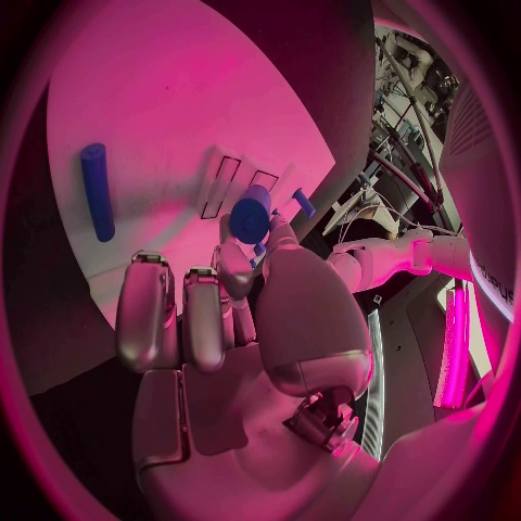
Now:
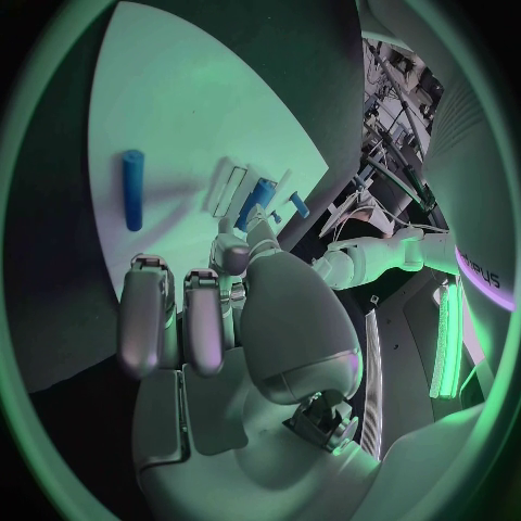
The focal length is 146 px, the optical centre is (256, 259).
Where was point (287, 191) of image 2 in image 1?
[289, 187]
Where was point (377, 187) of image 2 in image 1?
[382, 184]
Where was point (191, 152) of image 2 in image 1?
[168, 141]
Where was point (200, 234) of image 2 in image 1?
[190, 238]
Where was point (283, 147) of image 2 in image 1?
[286, 135]
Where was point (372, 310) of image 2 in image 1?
[375, 311]
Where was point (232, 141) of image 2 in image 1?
[221, 126]
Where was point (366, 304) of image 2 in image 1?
[369, 304]
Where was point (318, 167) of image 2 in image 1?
[325, 161]
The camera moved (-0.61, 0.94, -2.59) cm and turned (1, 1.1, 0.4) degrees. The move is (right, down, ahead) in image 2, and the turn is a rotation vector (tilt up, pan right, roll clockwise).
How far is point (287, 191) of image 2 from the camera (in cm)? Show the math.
Match in image 1: (289, 187)
Lens distortion: too large to triangulate
Depth by eye ≈ 23.6 cm
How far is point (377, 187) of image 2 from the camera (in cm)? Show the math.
Match in image 1: (382, 184)
Lens distortion: too large to triangulate
Depth by eye ≈ 116.0 cm
